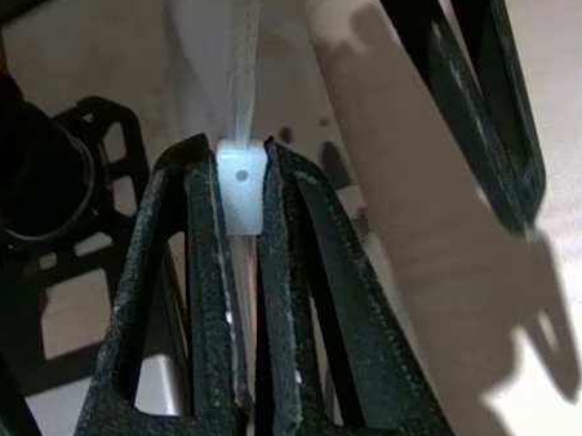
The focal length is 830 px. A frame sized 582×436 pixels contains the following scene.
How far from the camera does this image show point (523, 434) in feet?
1.09

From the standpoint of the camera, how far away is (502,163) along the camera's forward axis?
0.485ft

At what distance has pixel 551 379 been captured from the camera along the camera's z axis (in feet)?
1.10

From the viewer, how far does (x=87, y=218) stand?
0.63 m

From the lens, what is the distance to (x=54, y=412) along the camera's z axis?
57.9 centimetres

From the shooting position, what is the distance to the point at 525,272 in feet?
1.17

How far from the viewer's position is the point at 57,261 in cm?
63.6

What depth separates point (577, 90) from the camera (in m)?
0.38

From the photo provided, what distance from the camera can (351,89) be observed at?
42.6 cm
